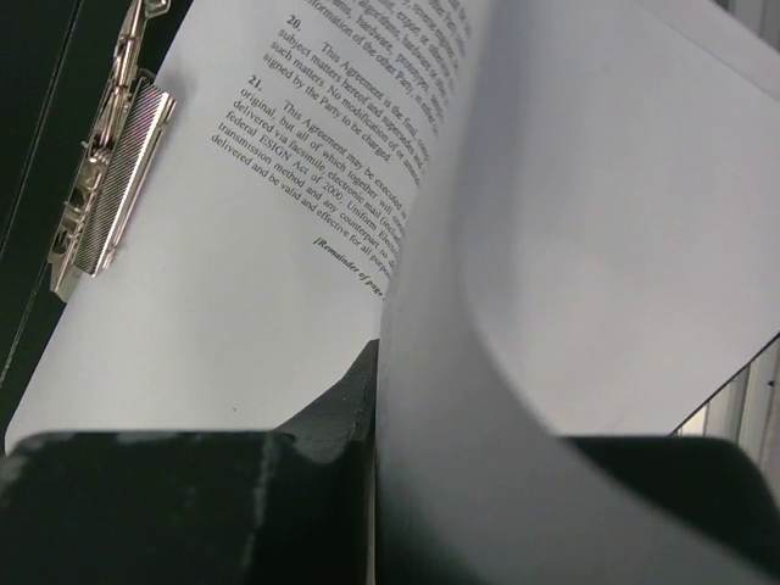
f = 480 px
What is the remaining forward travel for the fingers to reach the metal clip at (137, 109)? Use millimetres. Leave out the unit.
71

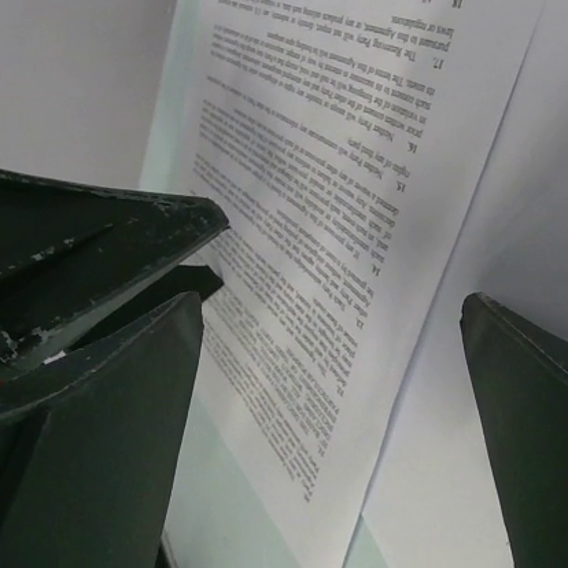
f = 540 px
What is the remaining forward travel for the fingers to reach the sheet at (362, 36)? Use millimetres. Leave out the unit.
91

